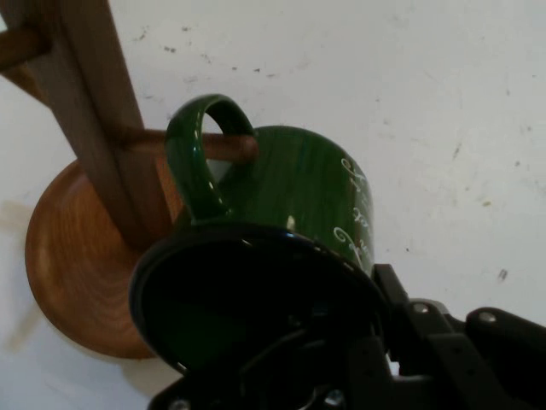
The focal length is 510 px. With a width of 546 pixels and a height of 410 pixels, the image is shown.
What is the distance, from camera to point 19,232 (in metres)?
0.344

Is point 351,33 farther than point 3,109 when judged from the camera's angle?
Yes

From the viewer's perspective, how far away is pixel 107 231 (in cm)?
32.8

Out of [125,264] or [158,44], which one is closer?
[125,264]

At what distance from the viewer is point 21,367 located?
0.308m

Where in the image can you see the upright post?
(101,120)

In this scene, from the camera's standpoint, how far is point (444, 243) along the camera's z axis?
0.353m

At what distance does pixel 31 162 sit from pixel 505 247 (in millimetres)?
334

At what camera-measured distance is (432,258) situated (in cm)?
34.8

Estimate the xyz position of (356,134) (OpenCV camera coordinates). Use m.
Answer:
(0.062, -0.053, 0.390)

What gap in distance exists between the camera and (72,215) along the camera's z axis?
330 millimetres

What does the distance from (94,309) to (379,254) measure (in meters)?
0.184

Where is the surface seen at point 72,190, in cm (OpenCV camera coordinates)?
(-13.0, -0.9, 33.6)

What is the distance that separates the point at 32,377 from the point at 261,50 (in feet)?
0.942

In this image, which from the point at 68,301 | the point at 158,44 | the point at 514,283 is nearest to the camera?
the point at 68,301

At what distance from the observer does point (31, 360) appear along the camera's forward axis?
1.016ft

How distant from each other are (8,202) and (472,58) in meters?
0.370

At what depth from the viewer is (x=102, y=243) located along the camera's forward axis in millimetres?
325
